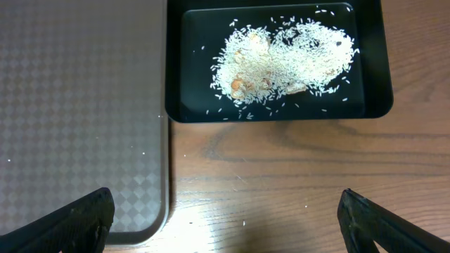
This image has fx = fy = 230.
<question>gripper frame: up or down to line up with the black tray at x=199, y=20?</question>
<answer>Up.</answer>
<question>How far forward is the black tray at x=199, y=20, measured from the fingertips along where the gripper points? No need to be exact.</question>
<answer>29 cm.</answer>
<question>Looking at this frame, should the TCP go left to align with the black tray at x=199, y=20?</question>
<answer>Yes.</answer>
